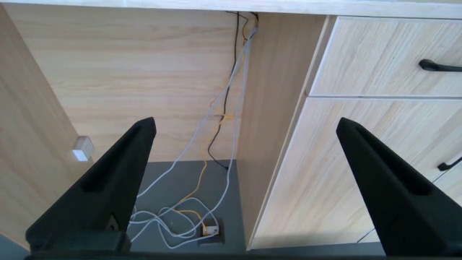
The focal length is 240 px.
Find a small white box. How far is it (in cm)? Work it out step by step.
Location: (83, 148)
Opposite edges: (78, 160), (88, 137)
Span in the image = √((88 − 78)² + (160 − 137)²) = 25 px
Real span ≈ 10.8 cm
Distance from the camera = focal length × real span ÷ span in the image = 240 × 10.8 ÷ 25 = 103.7 cm
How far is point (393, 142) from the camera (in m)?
0.50
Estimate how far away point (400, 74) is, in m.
0.37
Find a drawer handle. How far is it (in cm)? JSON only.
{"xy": [440, 66], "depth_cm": 35.6}
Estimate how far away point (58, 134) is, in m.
0.93
